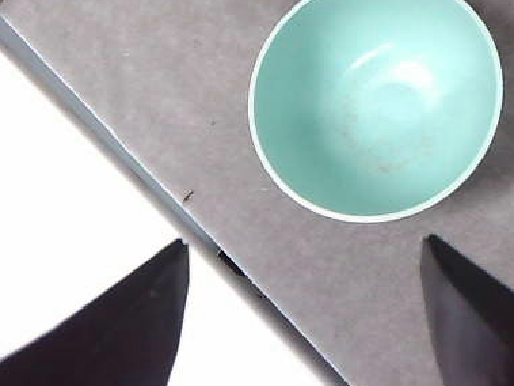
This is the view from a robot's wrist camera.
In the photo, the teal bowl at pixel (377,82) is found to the right of the gripper.
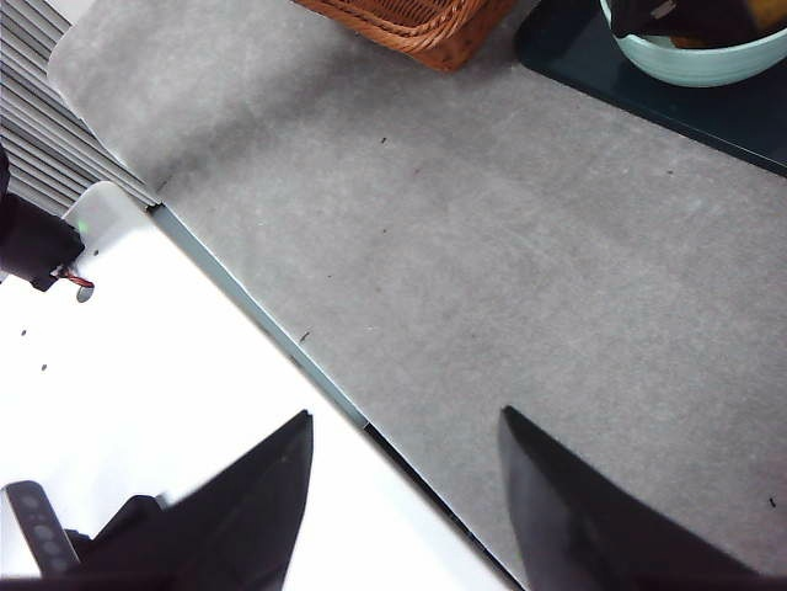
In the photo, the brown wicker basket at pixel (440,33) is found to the right of the gripper.
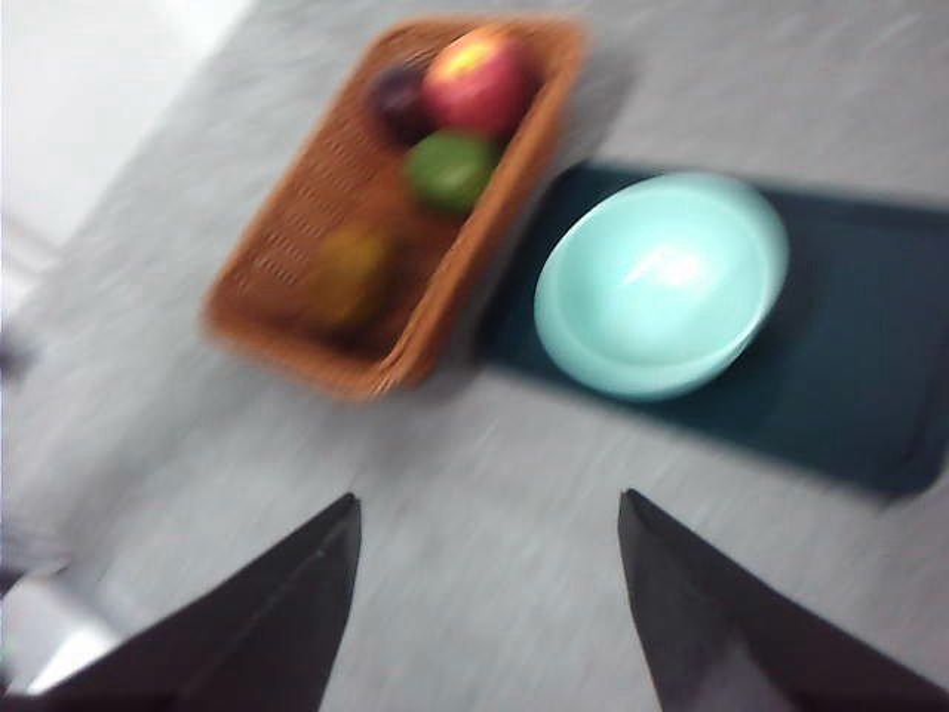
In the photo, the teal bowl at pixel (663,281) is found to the right of the gripper.
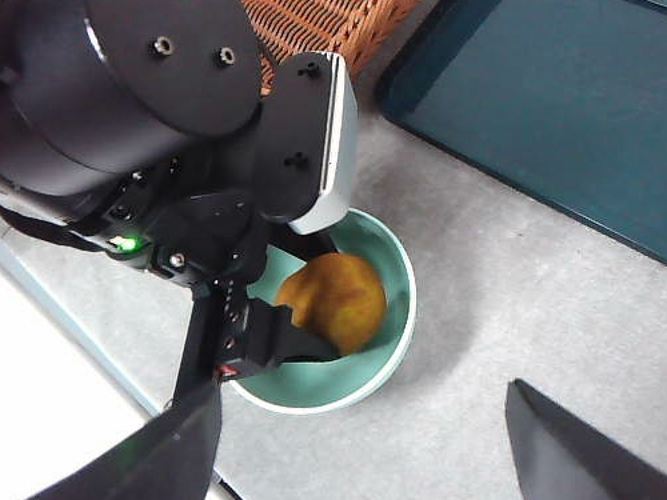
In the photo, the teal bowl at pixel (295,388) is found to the left of the gripper.
